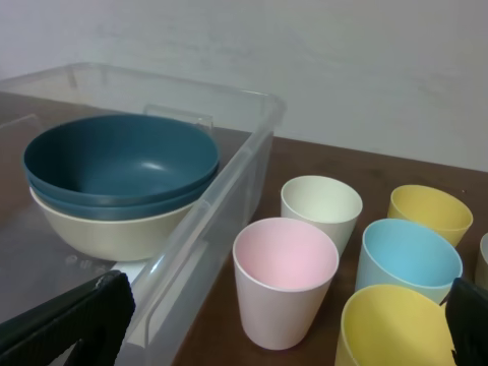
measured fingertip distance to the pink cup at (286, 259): 0.19 m
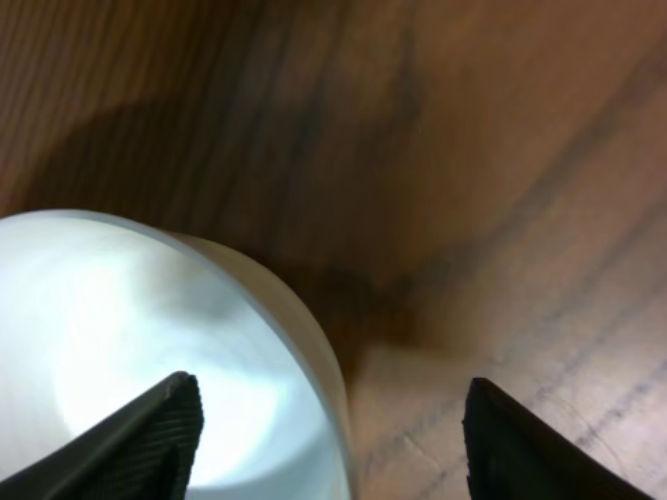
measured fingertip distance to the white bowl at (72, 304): 0.09 m
